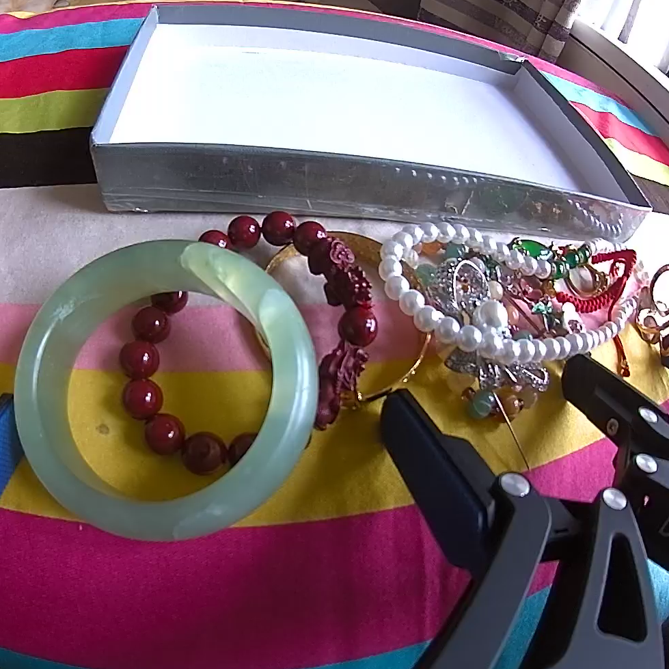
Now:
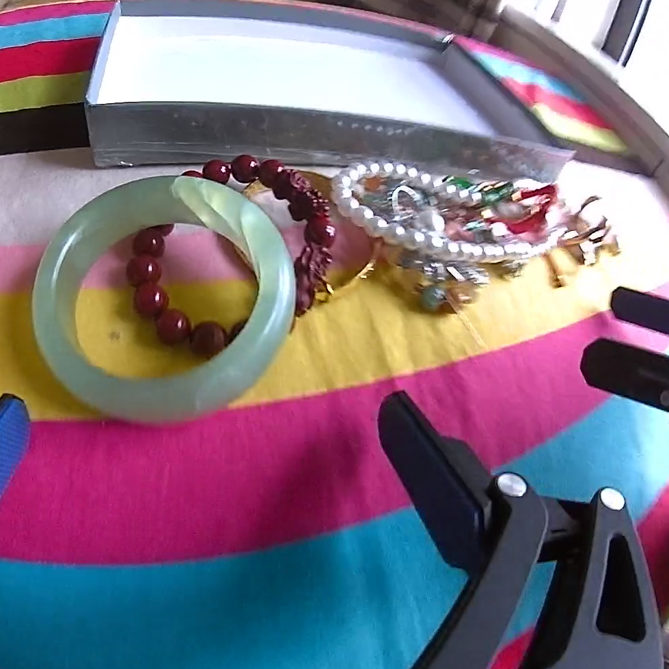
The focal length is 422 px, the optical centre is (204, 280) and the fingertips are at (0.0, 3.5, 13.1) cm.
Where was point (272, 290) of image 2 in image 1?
[285, 409]
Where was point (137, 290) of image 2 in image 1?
[128, 383]
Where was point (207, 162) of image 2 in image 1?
[235, 217]
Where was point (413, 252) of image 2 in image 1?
[468, 353]
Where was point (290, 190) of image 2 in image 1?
[328, 265]
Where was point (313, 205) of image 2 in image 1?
[355, 290]
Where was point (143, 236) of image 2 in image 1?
[146, 314]
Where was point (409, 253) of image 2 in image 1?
[463, 354]
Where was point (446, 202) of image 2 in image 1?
[513, 274]
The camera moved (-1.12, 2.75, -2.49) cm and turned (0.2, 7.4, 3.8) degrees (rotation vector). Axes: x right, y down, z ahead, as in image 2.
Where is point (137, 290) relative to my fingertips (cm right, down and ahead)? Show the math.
Same point in image 1: (128, 383)
Lens distortion: small
With the camera's turn undone = (128, 383) rotated by (-0.2, -7.4, -3.8) degrees = (77, 395)
Shift in y = 395 - 290 = 105 px
Pixels from centre = 395 - 280 = 115 px
Depth = (focal length * move down - pixels from centre * move ahead) / shift = (422 * 2.75 - 115 * (-2.49)) / 105 = (1160.5 - (-286.35)) / 105 = 1446.85 / 105 = 13.8 cm
Right of the camera = (x - centre x) * depth / focal length = (137 - 204) * 13.8 / 422 = -2.2 cm
Down from the camera = (y - centre y) * depth / focal length = (290 - 280) * 13.8 / 422 = 0.3 cm
Offset = (right, down, depth) - fingertips = (-2.2, 0.3, 13.8) - (0.0, 3.5, 13.1) = (-2.2, -3.2, 0.7) cm
Would the fingertips close on that exact spot? no
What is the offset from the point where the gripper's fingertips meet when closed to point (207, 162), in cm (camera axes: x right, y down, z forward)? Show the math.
Same point in image 1: (235, 217)
Lens distortion: small
With the camera's turn undone = (235, 217) rotated by (-0.2, -7.4, -3.8) degrees = (176, 218)
Shift in y = 218 - 162 = 56 px
Pixels from centre = 218 - 280 = -62 px
Depth = (focal length * move down - pixels from centre * move ahead) / shift = (422 * 2.75 - (-62) * (-2.49)) / 56 = (1160.5 - 154.38) / 56 = 1006.12 / 56 = 18.0 cm
Right of the camera ~ 0.1 cm
Down from the camera ~ -5.2 cm
Offset = (right, down, depth) - fingertips = (0.1, -5.2, 18.0) - (0.0, 3.5, 13.1) = (0.1, -8.7, 4.9) cm
Would the fingertips close on that exact spot? no
